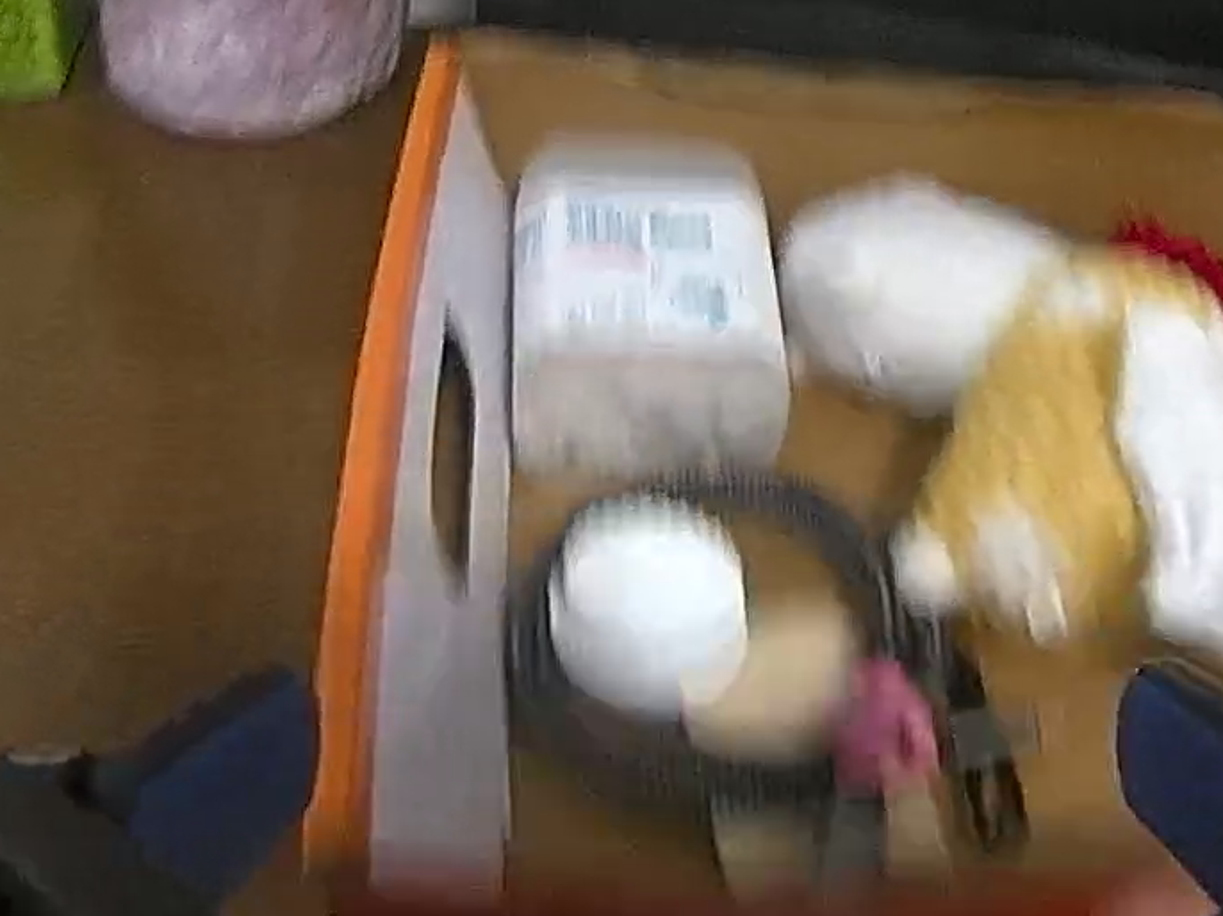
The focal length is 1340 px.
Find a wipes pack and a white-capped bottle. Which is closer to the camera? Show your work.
Wipes pack: pixel (651, 298), depth ≈ 30.9 cm
White-capped bottle: pixel (651, 605), depth ≈ 26.5 cm
Depths: 26.5 < 30.9
Closer to the camera: white-capped bottle
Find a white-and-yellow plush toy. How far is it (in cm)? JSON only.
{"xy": [1018, 387], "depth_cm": 28.5}
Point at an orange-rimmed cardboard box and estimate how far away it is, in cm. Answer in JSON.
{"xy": [405, 407], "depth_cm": 24.1}
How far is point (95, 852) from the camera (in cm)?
7.9
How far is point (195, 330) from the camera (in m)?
0.34
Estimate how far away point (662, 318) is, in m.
0.30
